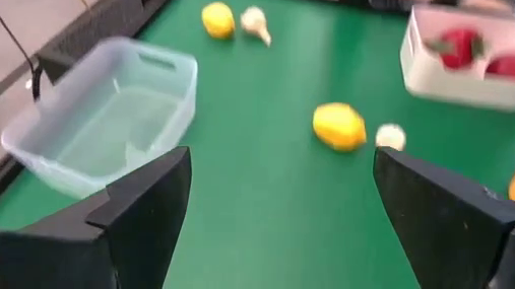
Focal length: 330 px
Does the end effector need a leftward or rightward shift to align with the small white garlic-like bulb near (390, 135)?
right
Tell me the along-axis distance from the gripper's tips to the small white garlic-like bulb near (390, 135).
292 millimetres
